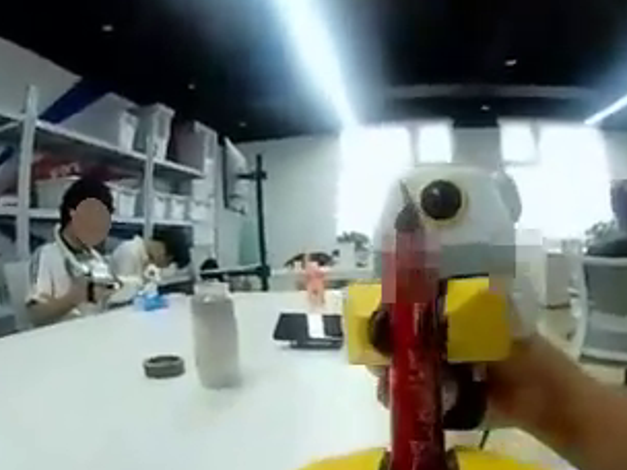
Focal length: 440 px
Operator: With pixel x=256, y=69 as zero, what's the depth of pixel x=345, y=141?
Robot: The gap is 3.4 ft.
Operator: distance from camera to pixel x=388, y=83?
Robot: 13.4 ft, roughly.
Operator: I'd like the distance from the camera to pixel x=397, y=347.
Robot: It's 0.4 ft away.
